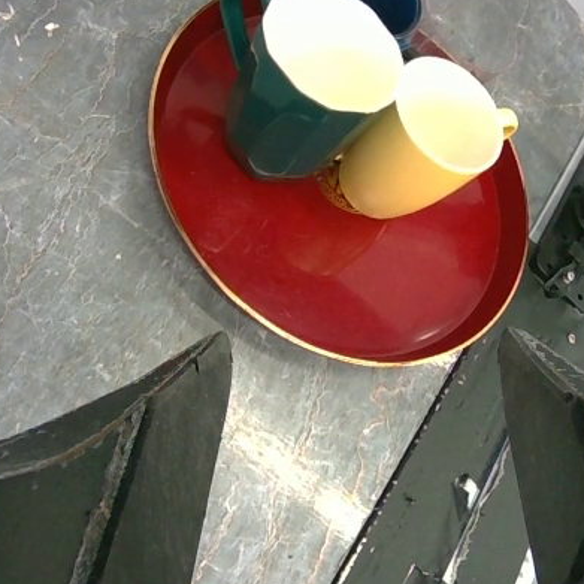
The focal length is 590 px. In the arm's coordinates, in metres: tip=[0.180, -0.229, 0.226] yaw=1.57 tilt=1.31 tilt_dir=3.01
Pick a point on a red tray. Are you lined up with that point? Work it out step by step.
Red tray: at (365, 290)
Going straight down, the gripper lands at: (193, 437)
Error right in the image ≈ 0.106 m
Error up in the image ≈ 0.106 m
Image right, in the arm's axes = (cos(yaw), sin(yaw)) = (cos(1.57), sin(1.57)) = (0.001, 1.000)
Image up, in the arm's axes = (-sin(yaw), cos(yaw)) = (-1.000, 0.001)
Move = error right × image right + error up × image up = 0.106 × (0.001, 1.000) + 0.106 × (-1.000, 0.001) = (-0.106, 0.106) m
Target = tip + move = (0.180, -0.229) + (-0.106, 0.106) = (0.074, -0.123) m
Distance to move = √((-0.106)² + 0.106²) = 0.150 m
Lined up (within 0.02 m)? 0.150 ≥ 0.02, so no
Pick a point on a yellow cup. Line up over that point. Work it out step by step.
Yellow cup: at (444, 129)
Going straight down, the gripper lands at: (193, 437)
Error right in the image ≈ 0.107 m
Error up in the image ≈ 0.175 m
Image right, in the arm's axes = (cos(yaw), sin(yaw)) = (cos(1.57), sin(1.57)) = (0.001, 1.000)
Image up, in the arm's axes = (-sin(yaw), cos(yaw)) = (-1.000, 0.001)
Move = error right × image right + error up × image up = 0.107 × (0.001, 1.000) + 0.175 × (-1.000, 0.001) = (-0.175, 0.107) m
Target = tip + move = (0.180, -0.229) + (-0.175, 0.107) = (0.005, -0.122) m
Distance to move = √((-0.175)² + 0.107²) = 0.205 m
Lined up before the move (within 0.02 m)? 0.205 ≥ 0.02, so no
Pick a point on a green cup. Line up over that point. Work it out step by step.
Green cup: at (321, 64)
Going straight down, the gripper lands at: (193, 437)
Error right in the image ≈ 0.021 m
Error up in the image ≈ 0.178 m
Image right, in the arm's axes = (cos(yaw), sin(yaw)) = (cos(1.57), sin(1.57)) = (0.001, 1.000)
Image up, in the arm's axes = (-sin(yaw), cos(yaw)) = (-1.000, 0.001)
Move = error right × image right + error up × image up = 0.021 × (0.001, 1.000) + 0.178 × (-1.000, 0.001) = (-0.178, 0.021) m
Target = tip + move = (0.180, -0.229) + (-0.178, 0.021) = (0.002, -0.208) m
Distance to move = √((-0.178)² + 0.021²) = 0.179 m
Lined up before the move (within 0.02 m)? 0.179 ≥ 0.02, so no
